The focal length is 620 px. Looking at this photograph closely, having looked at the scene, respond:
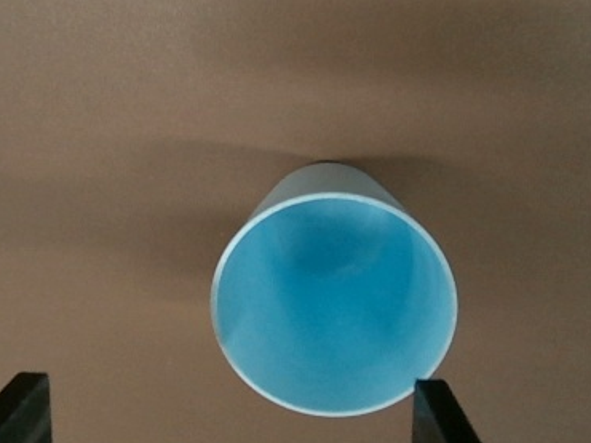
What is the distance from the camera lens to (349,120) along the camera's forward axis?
10.25 inches

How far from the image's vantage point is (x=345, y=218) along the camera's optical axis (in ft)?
0.902

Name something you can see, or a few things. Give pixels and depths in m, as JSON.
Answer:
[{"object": "small light-blue tapered cup", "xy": [334, 304], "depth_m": 0.266}, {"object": "brown desk", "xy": [45, 23], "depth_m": 0.251}]

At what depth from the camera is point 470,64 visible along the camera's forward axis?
25.2 cm

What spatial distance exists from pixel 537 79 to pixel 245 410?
202mm

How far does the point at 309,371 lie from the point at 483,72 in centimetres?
13.8

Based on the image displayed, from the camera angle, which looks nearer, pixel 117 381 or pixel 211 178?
pixel 211 178

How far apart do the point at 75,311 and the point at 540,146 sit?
22.2cm

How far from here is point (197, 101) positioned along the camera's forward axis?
0.852 ft

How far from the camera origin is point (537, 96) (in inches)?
10.03

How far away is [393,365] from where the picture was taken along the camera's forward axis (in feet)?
0.730

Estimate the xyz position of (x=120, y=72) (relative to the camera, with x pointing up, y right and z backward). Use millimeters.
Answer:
(63, -74, -256)

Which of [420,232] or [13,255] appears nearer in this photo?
[420,232]

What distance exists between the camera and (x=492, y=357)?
294 mm

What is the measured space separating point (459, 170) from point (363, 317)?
75 mm

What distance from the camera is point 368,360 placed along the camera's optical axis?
0.231 metres

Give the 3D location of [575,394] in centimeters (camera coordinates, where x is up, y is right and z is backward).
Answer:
(-8.0, 13.0, -29.8)
